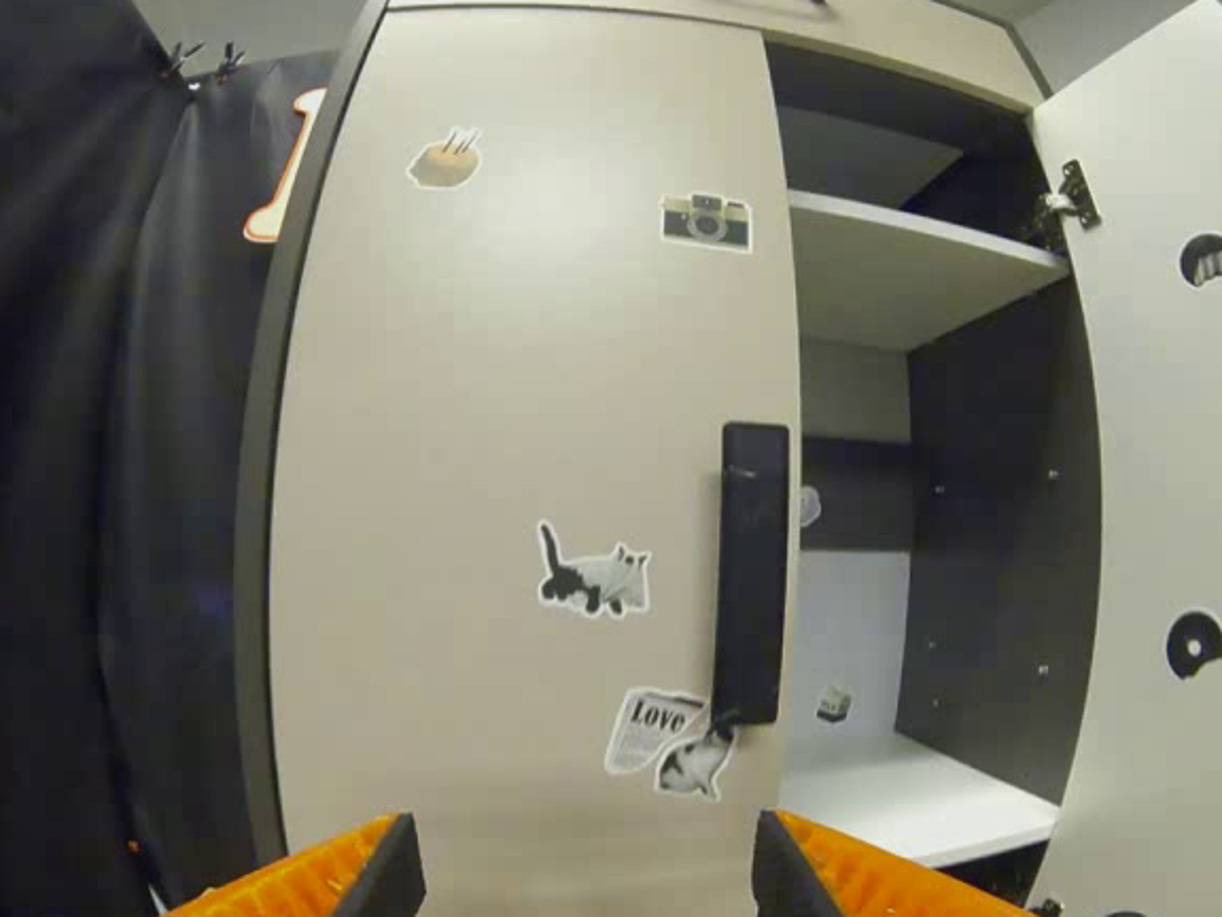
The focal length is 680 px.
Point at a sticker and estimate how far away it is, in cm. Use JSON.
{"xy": [595, 586], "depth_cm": 29.6}
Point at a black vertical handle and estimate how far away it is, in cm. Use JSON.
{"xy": [754, 444], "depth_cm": 26.7}
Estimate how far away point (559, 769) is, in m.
0.294
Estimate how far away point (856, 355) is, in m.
0.584
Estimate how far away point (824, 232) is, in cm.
37.3
